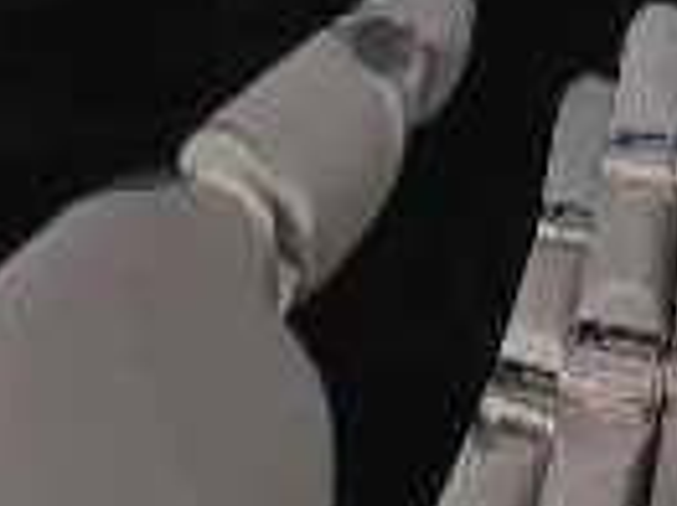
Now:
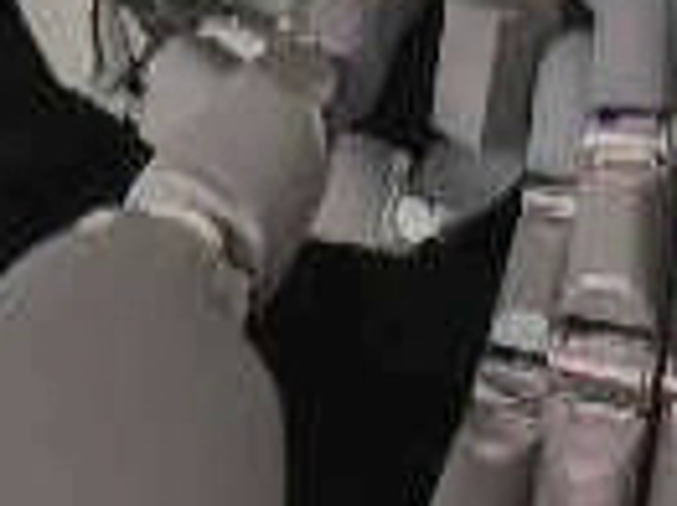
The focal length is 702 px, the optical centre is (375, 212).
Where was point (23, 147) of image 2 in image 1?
out of view
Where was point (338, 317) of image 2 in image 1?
out of view
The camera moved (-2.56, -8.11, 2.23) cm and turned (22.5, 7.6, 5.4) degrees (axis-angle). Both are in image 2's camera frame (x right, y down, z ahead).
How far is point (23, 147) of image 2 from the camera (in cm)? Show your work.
Match in image 1: out of view, so can't triangulate
Estimated depth ≈ 102.8 cm
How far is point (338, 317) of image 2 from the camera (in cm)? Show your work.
Match in image 1: out of view, so can't triangulate
Estimated depth ≈ 76.4 cm
